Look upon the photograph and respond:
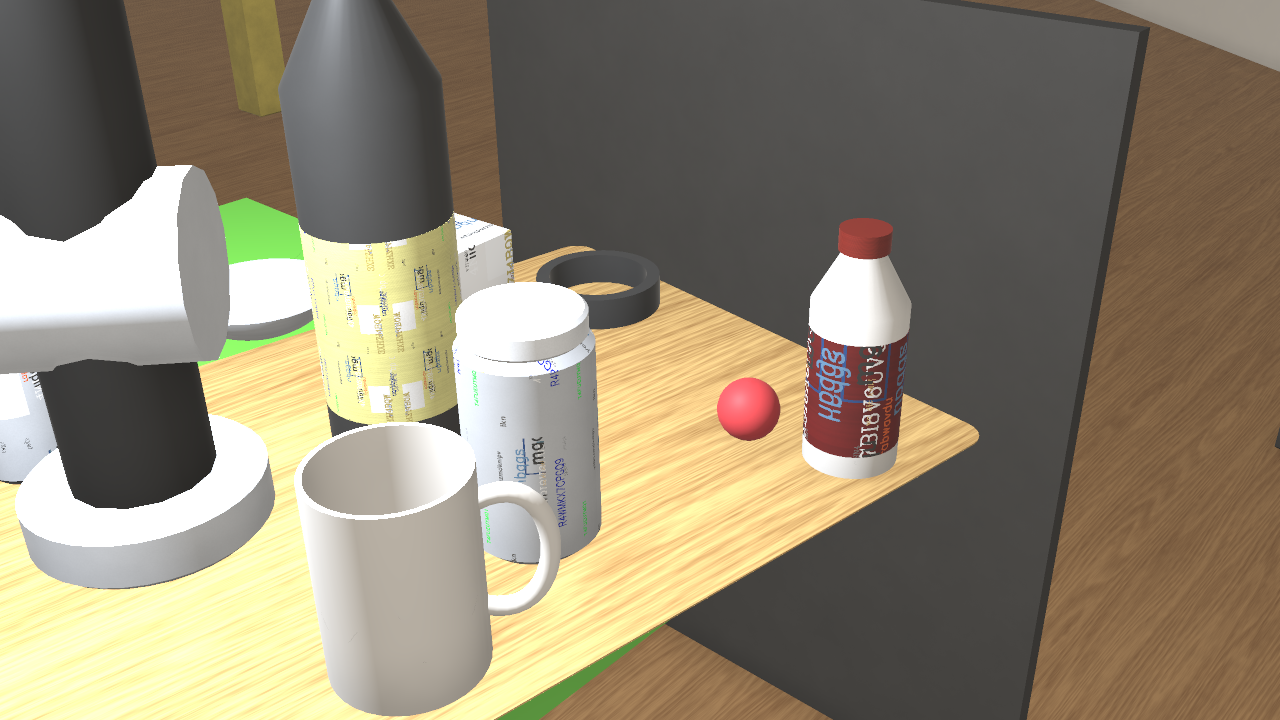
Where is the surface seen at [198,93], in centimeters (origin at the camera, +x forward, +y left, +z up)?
(375.7, 135.4, 81.8)

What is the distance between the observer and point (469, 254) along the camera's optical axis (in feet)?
2.938

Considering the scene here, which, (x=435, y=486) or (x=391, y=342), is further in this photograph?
(x=391, y=342)

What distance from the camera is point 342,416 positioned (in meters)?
0.730

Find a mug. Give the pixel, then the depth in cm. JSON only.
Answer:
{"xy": [407, 564], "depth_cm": 52.9}

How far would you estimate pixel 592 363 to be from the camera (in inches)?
24.89

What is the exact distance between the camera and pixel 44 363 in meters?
0.615

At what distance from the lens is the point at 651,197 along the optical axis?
128.8 cm

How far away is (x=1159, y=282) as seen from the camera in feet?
7.972

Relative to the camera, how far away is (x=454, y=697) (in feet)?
1.883

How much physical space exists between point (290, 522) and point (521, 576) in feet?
0.483

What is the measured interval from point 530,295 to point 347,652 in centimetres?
20.2

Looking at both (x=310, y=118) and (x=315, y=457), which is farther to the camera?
(x=310, y=118)

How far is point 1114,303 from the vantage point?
234.8 centimetres

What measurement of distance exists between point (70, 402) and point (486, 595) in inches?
9.50

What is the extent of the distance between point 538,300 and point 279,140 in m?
2.903

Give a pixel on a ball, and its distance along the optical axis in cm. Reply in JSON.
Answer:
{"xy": [748, 409], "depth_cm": 75.2}

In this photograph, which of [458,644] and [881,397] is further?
[881,397]

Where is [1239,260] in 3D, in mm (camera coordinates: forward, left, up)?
(2519, -1233, 205)
